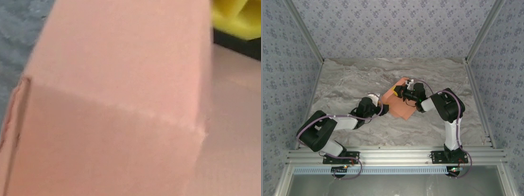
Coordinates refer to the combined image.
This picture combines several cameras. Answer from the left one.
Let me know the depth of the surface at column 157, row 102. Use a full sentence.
From the viewpoint of this photo, the surface at column 157, row 102 is 0.075m away.
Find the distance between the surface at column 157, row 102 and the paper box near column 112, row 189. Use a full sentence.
The paper box near column 112, row 189 lies at a distance from the surface at column 157, row 102 of about 0.020m.
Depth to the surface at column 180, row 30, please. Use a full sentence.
The depth of the surface at column 180, row 30 is 0.091m.
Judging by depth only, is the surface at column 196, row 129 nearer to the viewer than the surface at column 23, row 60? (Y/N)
Y.
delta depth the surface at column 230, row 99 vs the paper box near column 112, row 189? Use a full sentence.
Compared with the paper box near column 112, row 189, the surface at column 230, row 99 is farther from the lens by 0.176m.
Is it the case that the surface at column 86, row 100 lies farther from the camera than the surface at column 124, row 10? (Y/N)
N.
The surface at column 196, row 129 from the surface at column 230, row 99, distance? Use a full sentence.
Taking depth into account, the surface at column 196, row 129 and the surface at column 230, row 99 are 0.185m apart.
